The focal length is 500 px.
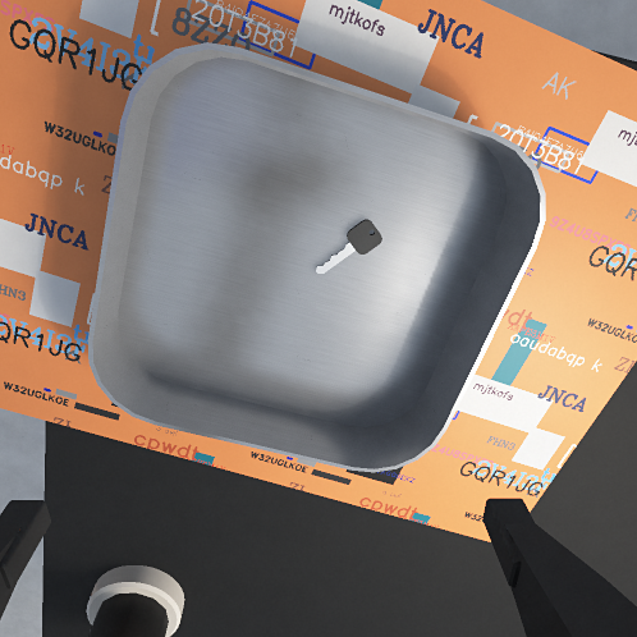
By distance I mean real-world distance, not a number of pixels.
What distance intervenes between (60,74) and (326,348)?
258 millimetres

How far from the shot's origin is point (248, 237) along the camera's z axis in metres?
0.35

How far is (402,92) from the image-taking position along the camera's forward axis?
12.61 inches

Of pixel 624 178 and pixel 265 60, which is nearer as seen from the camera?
pixel 265 60

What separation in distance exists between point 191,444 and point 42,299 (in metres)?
0.17

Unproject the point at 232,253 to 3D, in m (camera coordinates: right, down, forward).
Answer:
(-0.062, -0.046, 0.355)

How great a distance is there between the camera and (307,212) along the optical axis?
13.62 inches

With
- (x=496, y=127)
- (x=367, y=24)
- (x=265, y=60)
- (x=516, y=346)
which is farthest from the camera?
(x=516, y=346)

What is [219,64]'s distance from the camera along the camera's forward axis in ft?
1.00

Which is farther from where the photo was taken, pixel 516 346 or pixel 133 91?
pixel 516 346

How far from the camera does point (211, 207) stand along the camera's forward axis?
1.120 ft

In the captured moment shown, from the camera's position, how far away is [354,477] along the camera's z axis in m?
0.45

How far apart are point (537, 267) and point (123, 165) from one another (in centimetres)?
29.5

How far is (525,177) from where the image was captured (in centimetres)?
30.6

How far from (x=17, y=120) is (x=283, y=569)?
444 mm

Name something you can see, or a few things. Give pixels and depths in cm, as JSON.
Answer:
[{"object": "bin", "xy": [255, 241], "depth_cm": 35.2}, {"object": "key", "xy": [354, 243], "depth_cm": 35.3}]

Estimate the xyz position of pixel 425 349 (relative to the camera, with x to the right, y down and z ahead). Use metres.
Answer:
(0.084, 0.024, 0.394)

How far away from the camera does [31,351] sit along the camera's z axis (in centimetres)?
38.2
